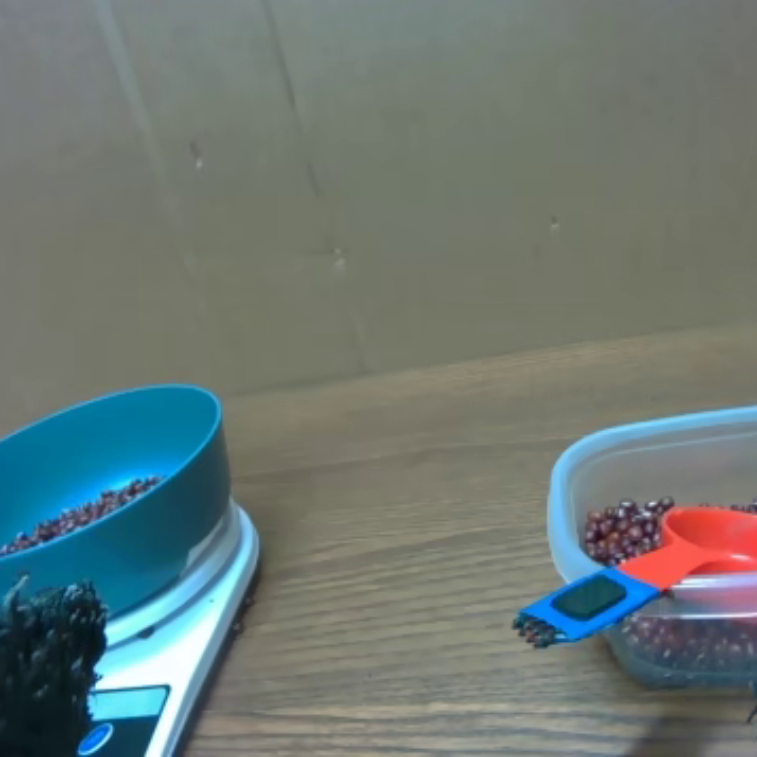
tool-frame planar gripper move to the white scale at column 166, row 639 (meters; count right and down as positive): [-0.141, 0.196]
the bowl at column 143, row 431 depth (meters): 0.447
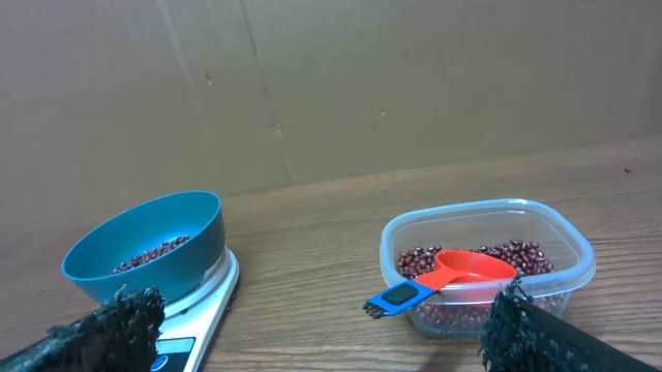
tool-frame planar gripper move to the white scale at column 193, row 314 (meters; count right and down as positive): [-0.141, 0.197]
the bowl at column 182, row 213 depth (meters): 0.445
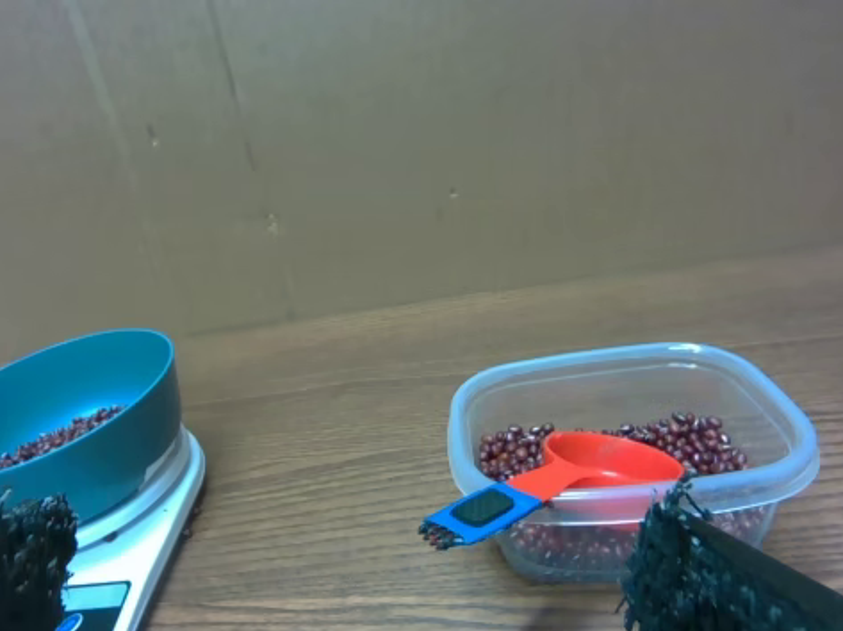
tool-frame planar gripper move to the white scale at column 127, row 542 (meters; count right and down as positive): [-0.141, 0.197]
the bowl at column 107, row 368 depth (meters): 0.445
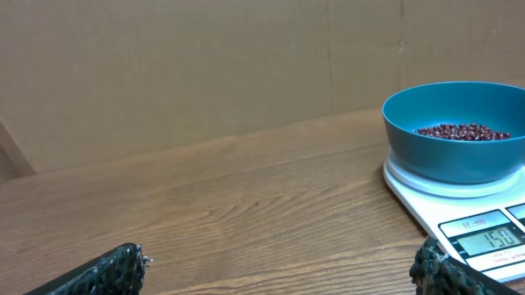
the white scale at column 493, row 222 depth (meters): 0.276
